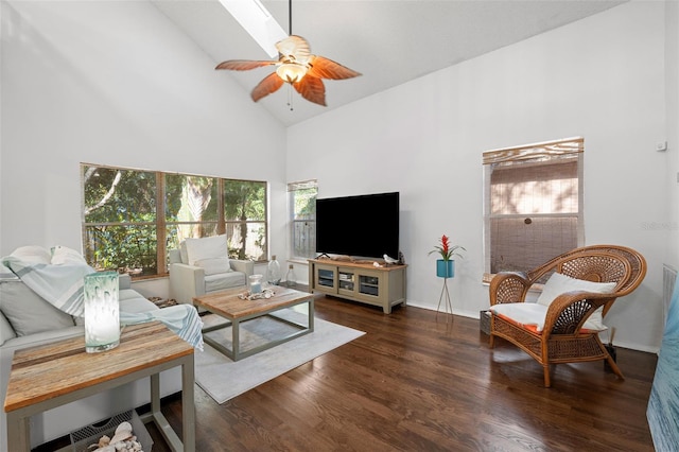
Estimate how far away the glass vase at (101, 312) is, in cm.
135.3
